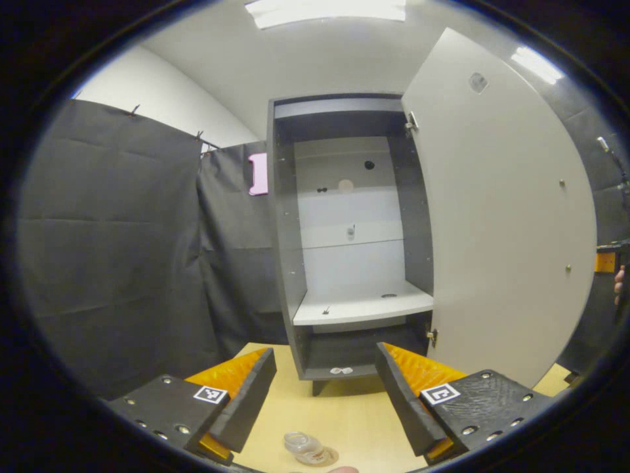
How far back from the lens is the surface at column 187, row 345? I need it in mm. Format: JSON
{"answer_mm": 802}

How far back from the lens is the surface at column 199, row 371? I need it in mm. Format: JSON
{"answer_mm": 787}

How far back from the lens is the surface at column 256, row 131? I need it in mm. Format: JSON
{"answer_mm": 2851}

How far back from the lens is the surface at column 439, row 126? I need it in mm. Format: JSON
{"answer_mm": 302}

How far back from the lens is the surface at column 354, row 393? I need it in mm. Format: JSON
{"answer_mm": 469}

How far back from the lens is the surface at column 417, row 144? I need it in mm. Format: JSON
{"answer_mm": 413}

